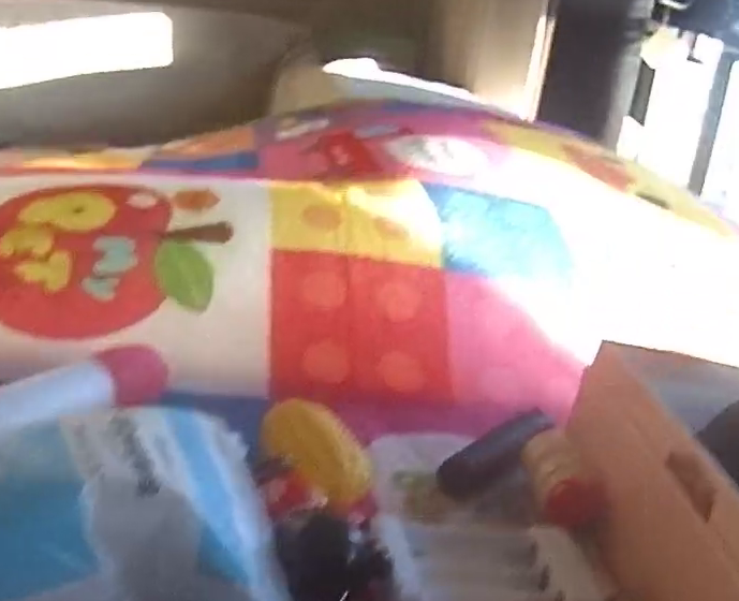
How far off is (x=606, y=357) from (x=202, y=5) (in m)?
1.35

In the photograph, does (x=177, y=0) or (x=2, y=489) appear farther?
(x=177, y=0)

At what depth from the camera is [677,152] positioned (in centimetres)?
365.1

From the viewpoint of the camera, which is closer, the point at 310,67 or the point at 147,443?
the point at 147,443

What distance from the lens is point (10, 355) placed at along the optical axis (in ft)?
1.18

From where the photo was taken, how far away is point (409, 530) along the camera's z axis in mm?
267

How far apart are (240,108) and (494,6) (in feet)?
1.52

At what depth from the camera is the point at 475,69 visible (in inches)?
47.18

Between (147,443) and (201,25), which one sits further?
(201,25)

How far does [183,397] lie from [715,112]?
357.0 centimetres

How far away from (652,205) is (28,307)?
1.524ft

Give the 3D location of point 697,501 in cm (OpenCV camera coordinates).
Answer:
(11.1, 6.3, 24.7)

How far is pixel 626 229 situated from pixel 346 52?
0.88m

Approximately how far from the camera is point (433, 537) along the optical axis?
269 mm

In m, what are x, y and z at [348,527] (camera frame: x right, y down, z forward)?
(-0.007, 0.071, 0.246)

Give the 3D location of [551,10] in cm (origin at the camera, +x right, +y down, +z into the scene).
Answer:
(27.2, -44.8, 114.1)

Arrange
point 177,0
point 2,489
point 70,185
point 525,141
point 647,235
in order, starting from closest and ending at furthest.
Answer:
point 2,489 → point 70,185 → point 647,235 → point 525,141 → point 177,0

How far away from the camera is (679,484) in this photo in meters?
0.26

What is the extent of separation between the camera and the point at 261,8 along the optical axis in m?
1.50

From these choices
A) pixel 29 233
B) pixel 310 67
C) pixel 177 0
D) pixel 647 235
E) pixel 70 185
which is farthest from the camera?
pixel 177 0

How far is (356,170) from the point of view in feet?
1.85

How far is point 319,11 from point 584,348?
4.088ft

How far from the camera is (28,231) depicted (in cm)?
41.3
